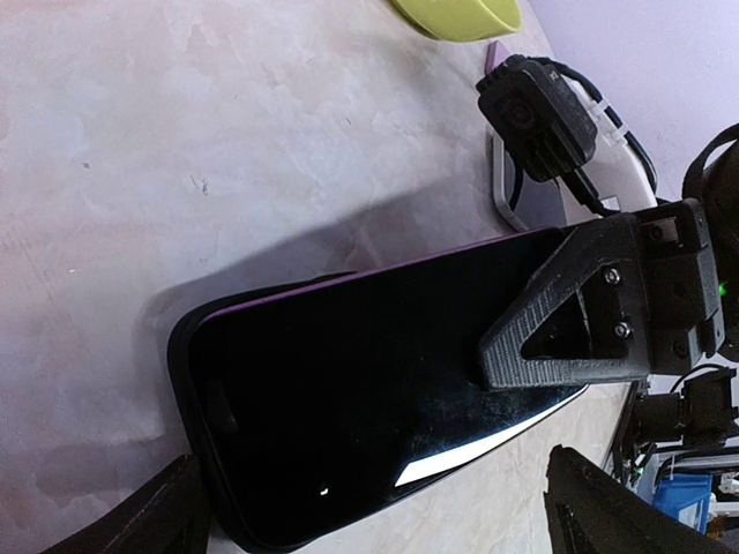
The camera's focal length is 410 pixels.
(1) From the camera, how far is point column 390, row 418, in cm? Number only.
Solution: 10.9
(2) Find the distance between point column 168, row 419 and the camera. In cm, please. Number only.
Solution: 9.5
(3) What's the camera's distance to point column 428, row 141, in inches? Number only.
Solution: 7.9
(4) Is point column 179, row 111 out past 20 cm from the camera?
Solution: no
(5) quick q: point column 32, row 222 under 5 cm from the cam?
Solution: no
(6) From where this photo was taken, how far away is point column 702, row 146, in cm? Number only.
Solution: 43.9
